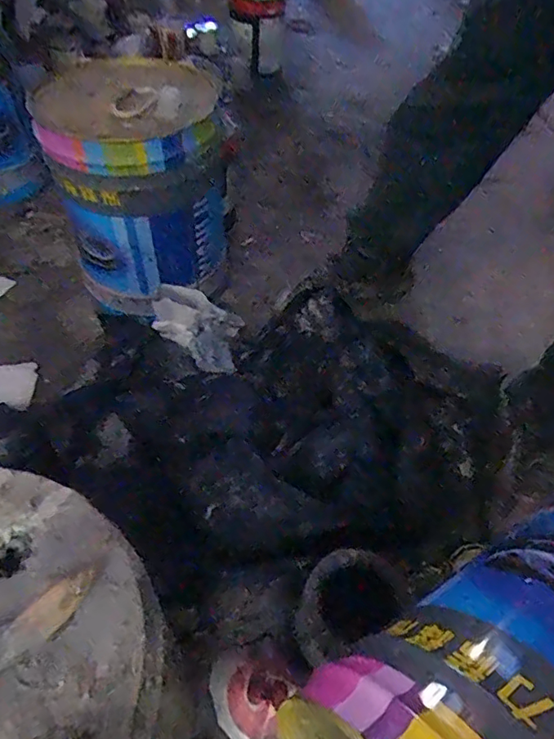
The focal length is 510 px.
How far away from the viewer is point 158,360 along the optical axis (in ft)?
2.66

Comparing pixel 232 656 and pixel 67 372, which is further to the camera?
pixel 67 372

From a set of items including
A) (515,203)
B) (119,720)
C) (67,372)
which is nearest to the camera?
(119,720)

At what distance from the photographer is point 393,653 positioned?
1.106 feet

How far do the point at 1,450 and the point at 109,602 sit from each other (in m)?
0.44

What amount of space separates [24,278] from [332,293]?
62.6 cm

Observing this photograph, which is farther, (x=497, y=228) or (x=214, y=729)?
(x=497, y=228)

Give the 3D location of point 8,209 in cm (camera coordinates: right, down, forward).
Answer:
(-48.7, -29.0, 93.1)

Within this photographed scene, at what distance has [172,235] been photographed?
791mm

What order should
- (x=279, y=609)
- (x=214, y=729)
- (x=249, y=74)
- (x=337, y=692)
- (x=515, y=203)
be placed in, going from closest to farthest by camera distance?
1. (x=337, y=692)
2. (x=214, y=729)
3. (x=279, y=609)
4. (x=515, y=203)
5. (x=249, y=74)

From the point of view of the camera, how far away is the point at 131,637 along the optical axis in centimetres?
30.5

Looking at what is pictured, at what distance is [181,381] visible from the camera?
2.590 feet

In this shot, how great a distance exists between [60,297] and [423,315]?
652 mm

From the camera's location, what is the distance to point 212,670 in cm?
57.7

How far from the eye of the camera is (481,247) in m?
0.92

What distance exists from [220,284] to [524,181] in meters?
0.56

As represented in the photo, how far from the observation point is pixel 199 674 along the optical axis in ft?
1.88

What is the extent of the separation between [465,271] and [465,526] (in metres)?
0.46

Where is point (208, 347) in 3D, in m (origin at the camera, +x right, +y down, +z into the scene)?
(-0.111, -0.037, 0.836)

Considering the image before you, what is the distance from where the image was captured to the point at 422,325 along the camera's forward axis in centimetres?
92.1

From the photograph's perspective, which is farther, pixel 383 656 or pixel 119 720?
pixel 383 656

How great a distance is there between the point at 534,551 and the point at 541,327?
0.65m

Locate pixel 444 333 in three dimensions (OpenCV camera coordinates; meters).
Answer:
(0.303, -0.064, 0.930)
